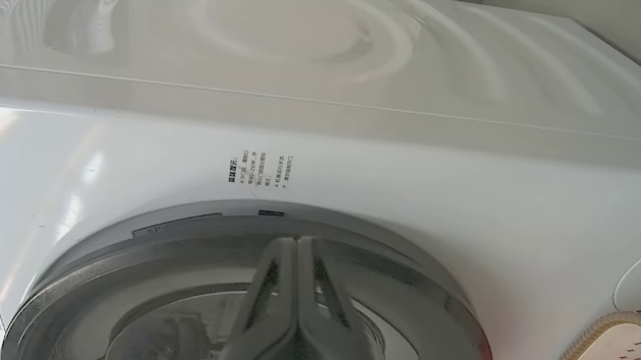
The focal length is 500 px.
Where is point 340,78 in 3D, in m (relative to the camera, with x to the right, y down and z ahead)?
(0.017, -0.090, 0.454)

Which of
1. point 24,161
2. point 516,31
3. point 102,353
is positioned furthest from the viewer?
point 516,31

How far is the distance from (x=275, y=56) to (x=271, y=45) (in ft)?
0.10

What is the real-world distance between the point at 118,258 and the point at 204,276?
70 millimetres

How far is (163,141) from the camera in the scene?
1.175ft

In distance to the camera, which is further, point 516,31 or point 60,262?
point 516,31

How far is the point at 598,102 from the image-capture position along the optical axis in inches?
20.08

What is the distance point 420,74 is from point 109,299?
35.3 centimetres

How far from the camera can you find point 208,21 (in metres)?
0.52

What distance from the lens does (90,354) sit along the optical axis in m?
0.45

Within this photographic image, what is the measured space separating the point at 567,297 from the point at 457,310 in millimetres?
125

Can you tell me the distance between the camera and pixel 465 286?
0.46m

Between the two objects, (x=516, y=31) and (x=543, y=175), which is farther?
(x=516, y=31)

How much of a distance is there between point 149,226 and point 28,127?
0.11m

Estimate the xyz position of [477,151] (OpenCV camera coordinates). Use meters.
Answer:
(0.117, -0.021, 0.386)

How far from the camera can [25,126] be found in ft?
1.12

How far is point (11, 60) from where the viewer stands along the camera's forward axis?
38.1 centimetres

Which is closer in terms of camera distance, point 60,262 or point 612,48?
point 60,262

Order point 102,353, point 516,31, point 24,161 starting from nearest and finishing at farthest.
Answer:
point 24,161 → point 102,353 → point 516,31

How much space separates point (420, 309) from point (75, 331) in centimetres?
30.2

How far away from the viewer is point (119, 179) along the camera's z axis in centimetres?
37.2

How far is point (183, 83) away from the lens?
39.2cm

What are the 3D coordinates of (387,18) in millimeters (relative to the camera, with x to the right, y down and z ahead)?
(84, -207, 665)
